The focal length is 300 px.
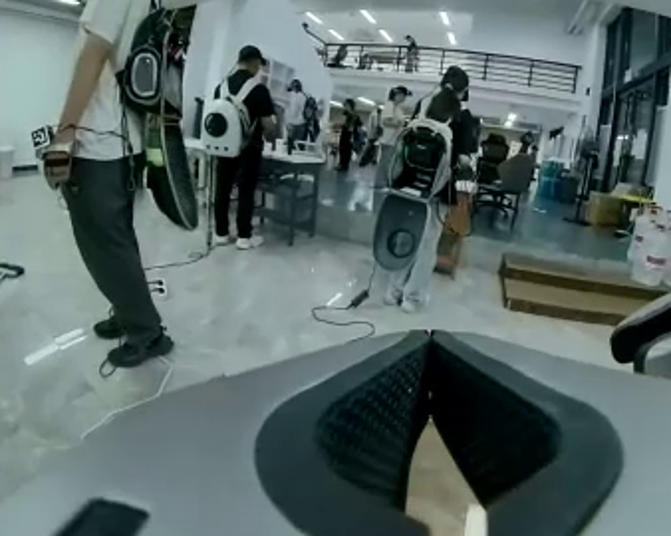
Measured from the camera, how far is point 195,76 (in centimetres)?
359.5

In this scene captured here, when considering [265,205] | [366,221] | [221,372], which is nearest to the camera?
[221,372]

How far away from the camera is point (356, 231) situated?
3.005m

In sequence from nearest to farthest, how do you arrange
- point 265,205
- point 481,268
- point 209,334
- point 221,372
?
point 221,372 < point 209,334 < point 481,268 < point 265,205

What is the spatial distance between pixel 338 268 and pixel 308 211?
857mm

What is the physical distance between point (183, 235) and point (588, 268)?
364.1cm

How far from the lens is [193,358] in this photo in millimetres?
1467

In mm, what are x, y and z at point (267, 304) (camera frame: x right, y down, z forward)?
(-419, 228, 1957)

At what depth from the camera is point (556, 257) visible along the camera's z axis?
7.284 feet

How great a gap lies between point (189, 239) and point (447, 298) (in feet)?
7.336

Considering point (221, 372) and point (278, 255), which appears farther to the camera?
point (278, 255)

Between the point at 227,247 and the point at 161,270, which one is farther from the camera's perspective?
the point at 227,247

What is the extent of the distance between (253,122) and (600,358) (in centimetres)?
293.8

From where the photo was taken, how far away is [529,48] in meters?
3.419

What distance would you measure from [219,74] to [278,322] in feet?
9.823

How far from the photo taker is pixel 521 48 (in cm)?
349.1

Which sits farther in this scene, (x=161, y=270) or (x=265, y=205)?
(x=265, y=205)

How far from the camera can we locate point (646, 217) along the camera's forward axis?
1751 millimetres

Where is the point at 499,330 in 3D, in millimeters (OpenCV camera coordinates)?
(984, 438, 1733)

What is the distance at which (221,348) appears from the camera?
1.558 meters

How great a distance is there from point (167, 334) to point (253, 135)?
61.75 inches

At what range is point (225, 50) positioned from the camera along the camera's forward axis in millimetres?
2998

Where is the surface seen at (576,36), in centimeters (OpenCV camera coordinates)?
(387.5, -375.7, 291.6)
